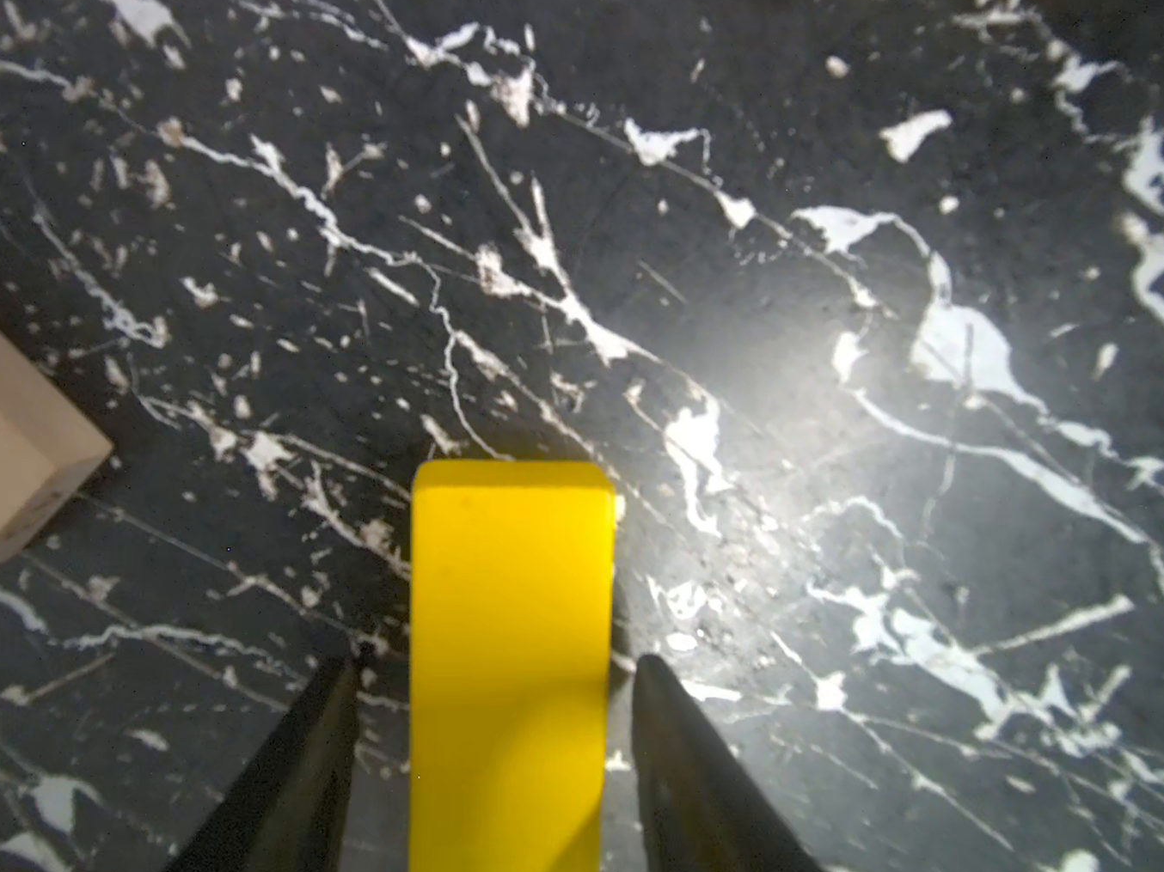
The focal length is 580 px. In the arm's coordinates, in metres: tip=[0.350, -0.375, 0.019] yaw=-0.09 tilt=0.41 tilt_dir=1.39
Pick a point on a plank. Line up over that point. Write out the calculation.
Plank: pixel (507, 617)
Spot straight below the gripper: (500, 686)
Gap right in the image ≈ 0.000 m
Gap up in the image ≈ 0.021 m
Image right, in the arm's axes = (cos(yaw), sin(yaw)) = (cos(-0.09), sin(-0.09)) = (0.996, -0.090)
Image up, in the arm's axes = (-sin(yaw), cos(yaw)) = (0.090, 0.996)
Move = gap right × image right + gap up × image up = 0.000 × (0.996, -0.090) + 0.021 × (0.090, 0.996) = (0.002, 0.021) m
Target = tip + move = (0.350, -0.375) + (0.002, 0.021) = (0.352, -0.354) m
Distance to move = √(0.002² + 0.021²) = 0.021 m
Lined up already (within 0.02 m)? 0.021 ≥ 0.02, so no
